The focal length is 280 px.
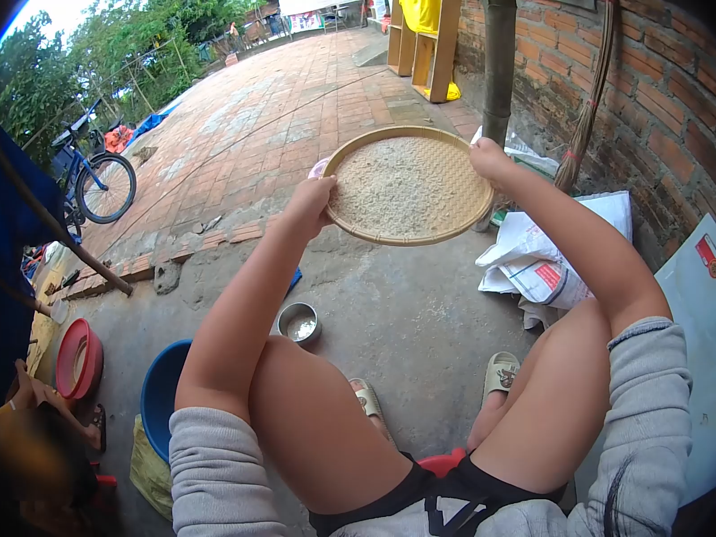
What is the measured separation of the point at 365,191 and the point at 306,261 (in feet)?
1.95

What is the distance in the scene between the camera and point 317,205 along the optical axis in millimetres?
366

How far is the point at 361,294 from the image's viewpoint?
2.891 feet

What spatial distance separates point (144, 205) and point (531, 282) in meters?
2.22

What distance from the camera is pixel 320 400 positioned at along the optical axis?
0.28 m

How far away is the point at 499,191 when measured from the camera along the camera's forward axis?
34.2cm

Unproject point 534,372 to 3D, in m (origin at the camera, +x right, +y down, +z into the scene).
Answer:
(0.246, 0.146, 0.308)

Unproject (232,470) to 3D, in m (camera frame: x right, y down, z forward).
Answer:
(-0.100, 0.162, 0.159)

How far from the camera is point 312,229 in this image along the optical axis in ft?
1.20

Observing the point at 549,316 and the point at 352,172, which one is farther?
the point at 549,316

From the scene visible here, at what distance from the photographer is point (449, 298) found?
82.4 cm

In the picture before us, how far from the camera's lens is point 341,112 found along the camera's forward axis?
161.7cm

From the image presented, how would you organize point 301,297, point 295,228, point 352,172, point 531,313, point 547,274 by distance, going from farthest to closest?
1. point 301,297
2. point 531,313
3. point 547,274
4. point 352,172
5. point 295,228

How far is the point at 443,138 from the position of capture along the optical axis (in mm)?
446

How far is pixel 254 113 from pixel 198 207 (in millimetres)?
1138

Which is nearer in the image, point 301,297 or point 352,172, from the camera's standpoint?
point 352,172

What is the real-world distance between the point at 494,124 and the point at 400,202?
407mm

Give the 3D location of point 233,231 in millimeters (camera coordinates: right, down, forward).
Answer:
(-510, -151, 1040)

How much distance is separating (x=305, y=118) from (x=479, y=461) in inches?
77.15

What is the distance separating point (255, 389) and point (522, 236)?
741 millimetres

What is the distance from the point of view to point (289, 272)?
32.6 centimetres

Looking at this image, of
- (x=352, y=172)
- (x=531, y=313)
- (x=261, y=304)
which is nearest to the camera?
(x=261, y=304)
